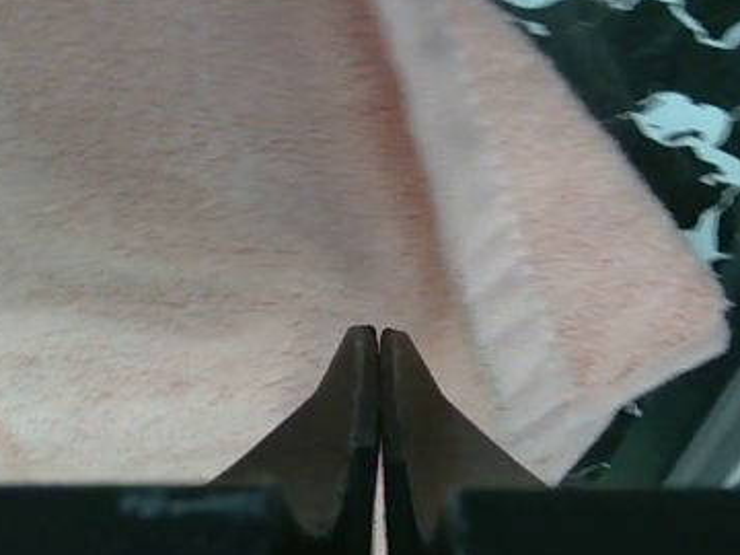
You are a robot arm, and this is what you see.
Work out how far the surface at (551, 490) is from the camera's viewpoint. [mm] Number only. 34
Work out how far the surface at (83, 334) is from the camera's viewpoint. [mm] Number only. 171
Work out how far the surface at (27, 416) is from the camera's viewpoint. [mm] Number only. 186
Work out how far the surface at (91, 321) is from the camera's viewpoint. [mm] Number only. 169
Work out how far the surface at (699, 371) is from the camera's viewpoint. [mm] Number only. 228
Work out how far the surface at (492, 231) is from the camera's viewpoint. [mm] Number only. 145
